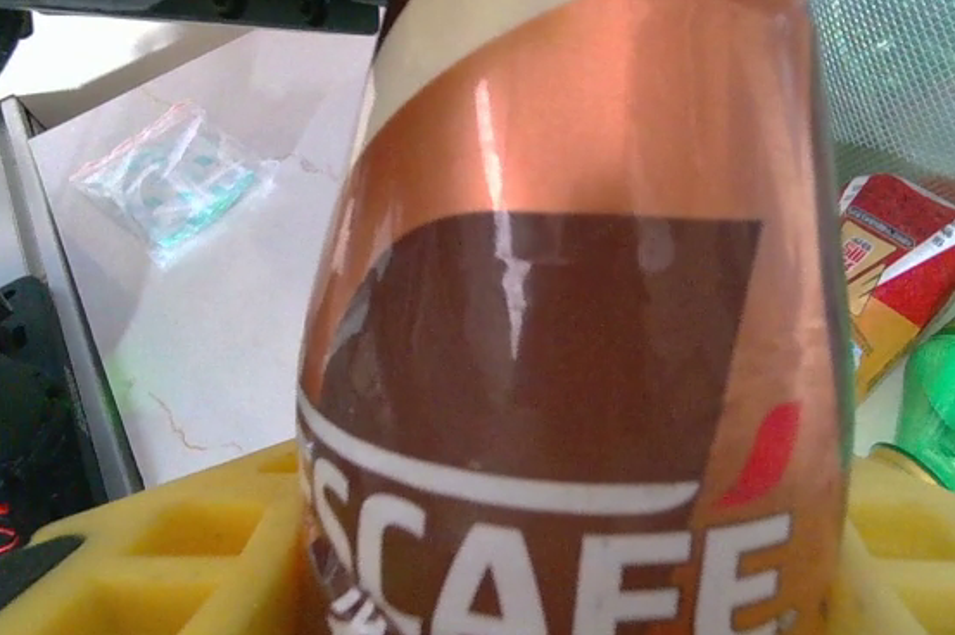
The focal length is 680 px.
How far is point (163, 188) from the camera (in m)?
0.405
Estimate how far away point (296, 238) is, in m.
0.375
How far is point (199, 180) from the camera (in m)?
0.409
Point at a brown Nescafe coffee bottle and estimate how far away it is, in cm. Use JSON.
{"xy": [575, 396], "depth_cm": 4.8}
